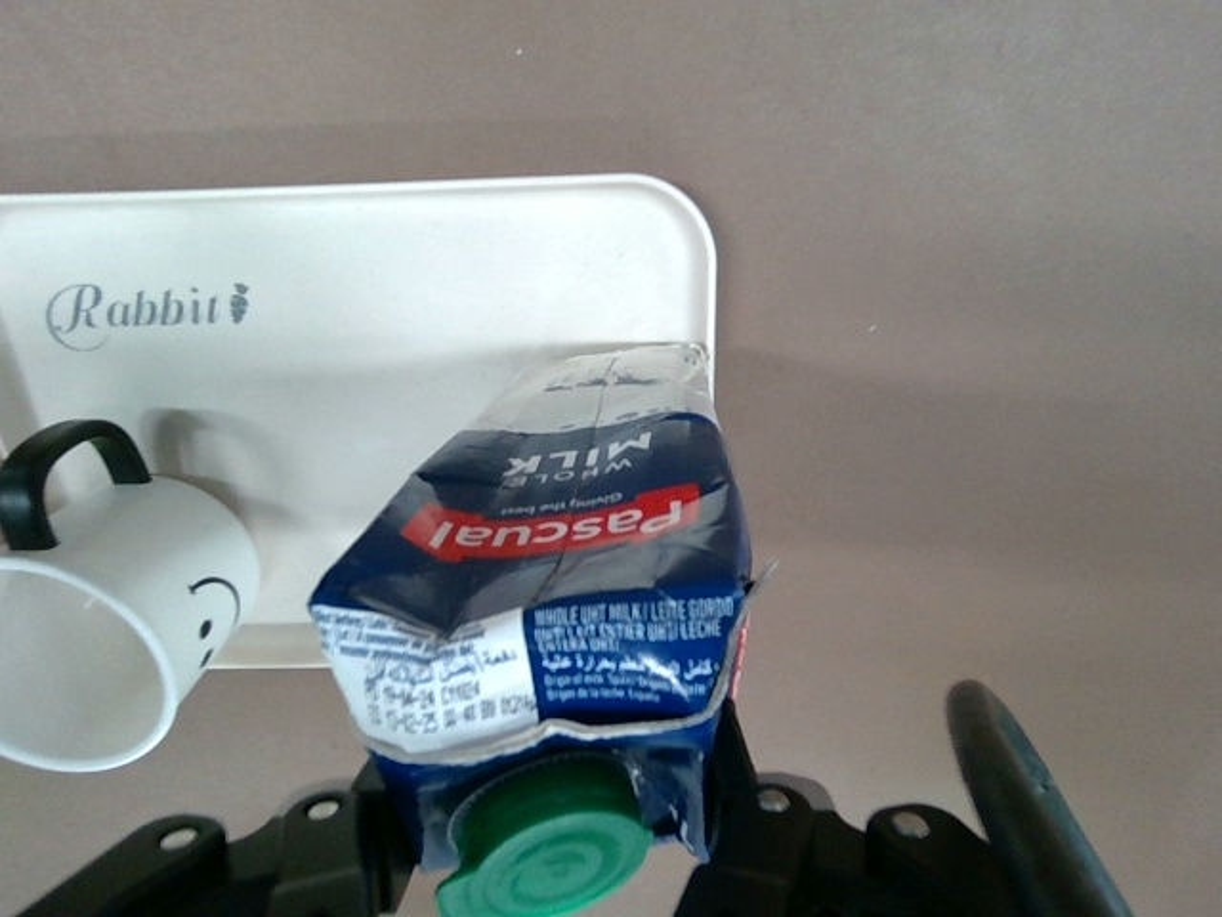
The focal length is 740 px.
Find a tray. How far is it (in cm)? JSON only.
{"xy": [287, 342], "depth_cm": 30.6}
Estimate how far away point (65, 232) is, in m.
0.290
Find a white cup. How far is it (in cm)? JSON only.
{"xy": [128, 587], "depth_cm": 26.2}
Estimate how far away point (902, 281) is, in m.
0.300
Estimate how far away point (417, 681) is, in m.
0.109
